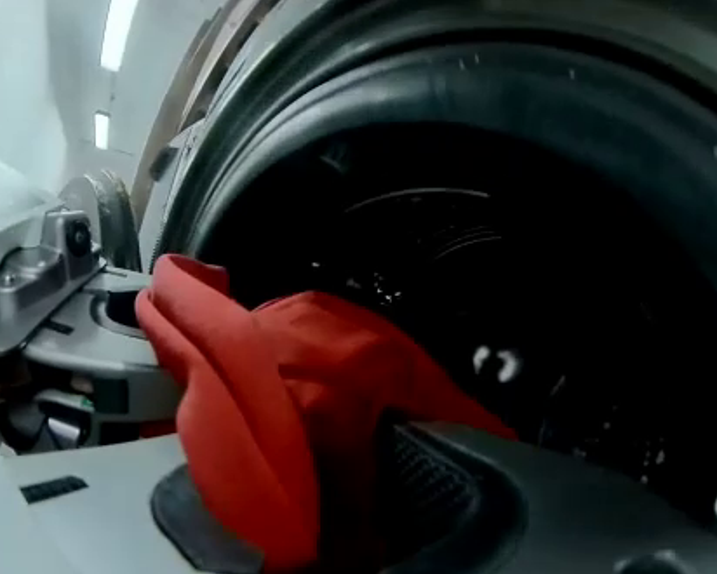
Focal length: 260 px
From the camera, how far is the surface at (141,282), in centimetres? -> I'd say 12.2 centimetres.
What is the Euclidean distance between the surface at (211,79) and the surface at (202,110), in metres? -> Straight line: 0.191 metres.
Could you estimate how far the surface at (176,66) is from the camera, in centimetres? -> Estimated at 113.9 centimetres.
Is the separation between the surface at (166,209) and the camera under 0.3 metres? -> no
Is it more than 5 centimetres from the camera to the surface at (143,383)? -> yes
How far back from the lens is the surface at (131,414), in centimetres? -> Roughly 7.3 centimetres from the viewpoint.
